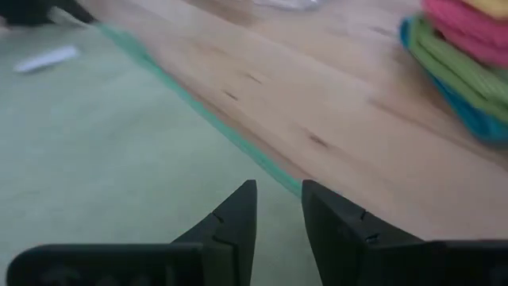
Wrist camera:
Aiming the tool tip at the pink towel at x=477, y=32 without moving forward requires 12.3 centimetres to the right and 6.4 centimetres up.
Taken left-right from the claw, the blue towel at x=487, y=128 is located 13.0 centimetres to the right.
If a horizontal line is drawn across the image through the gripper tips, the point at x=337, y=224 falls below it.
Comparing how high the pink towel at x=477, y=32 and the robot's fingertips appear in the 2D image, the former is higher.
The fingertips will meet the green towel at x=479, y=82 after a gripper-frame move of 12.4 centimetres to the right, 3.7 centimetres up and 6.1 centimetres forward.
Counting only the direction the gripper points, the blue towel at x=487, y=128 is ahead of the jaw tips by 5.2 centimetres.
